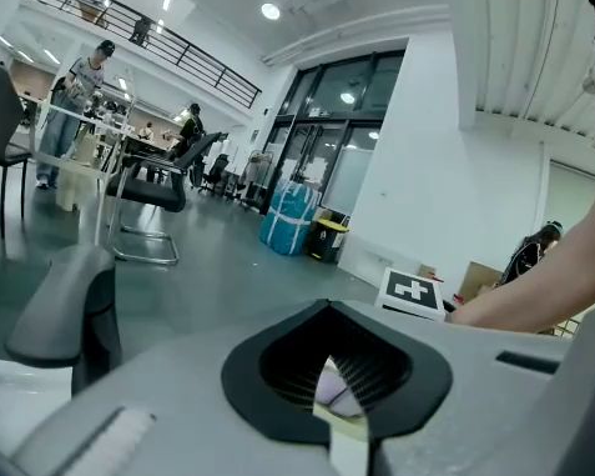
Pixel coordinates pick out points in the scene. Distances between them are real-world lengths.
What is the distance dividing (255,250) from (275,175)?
2.929 metres

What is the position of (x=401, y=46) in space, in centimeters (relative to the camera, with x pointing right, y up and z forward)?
(204.1, 403.9, 237.3)

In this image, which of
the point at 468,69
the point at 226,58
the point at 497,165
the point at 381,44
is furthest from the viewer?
the point at 226,58

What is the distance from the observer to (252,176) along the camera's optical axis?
16.615ft

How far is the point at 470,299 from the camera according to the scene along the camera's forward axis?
1.591 m

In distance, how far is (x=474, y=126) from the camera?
4.969 feet

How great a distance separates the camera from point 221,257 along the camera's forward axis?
5.821 feet

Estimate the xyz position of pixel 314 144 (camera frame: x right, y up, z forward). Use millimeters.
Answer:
(346, 2095, 3885)

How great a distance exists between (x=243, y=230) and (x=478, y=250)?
319.9cm

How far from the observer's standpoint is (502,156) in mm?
1326

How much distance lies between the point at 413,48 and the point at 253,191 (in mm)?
5063

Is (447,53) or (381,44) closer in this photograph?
(447,53)

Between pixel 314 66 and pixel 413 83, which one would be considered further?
pixel 314 66

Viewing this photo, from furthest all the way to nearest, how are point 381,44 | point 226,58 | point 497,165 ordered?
point 226,58 > point 381,44 > point 497,165

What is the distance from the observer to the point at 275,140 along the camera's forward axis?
4.973 m

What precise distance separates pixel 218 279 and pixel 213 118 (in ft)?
21.086

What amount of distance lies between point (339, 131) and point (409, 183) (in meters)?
2.076

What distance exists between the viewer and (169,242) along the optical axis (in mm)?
1576

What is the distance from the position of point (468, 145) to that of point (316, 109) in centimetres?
342.6

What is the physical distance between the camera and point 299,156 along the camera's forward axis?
407.7 cm

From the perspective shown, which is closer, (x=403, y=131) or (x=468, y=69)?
(x=468, y=69)

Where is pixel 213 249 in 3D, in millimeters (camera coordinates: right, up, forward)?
(-845, -124, 1898)

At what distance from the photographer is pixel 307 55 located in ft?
12.810
